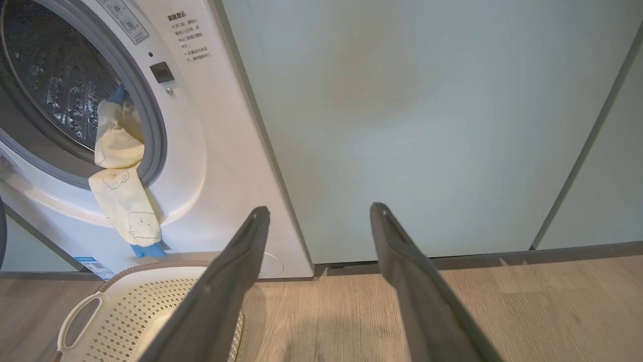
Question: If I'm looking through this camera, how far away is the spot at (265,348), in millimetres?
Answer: 483 millimetres or so.

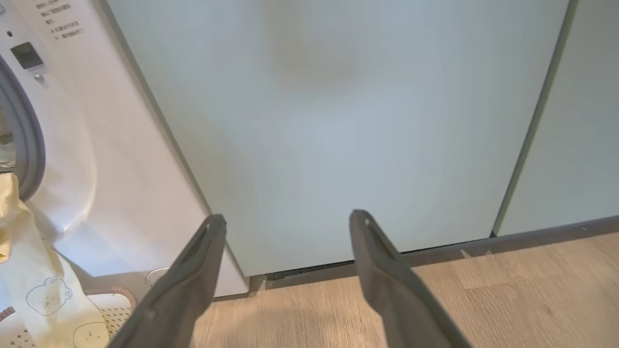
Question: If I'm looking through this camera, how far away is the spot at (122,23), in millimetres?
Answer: 253 millimetres or so.

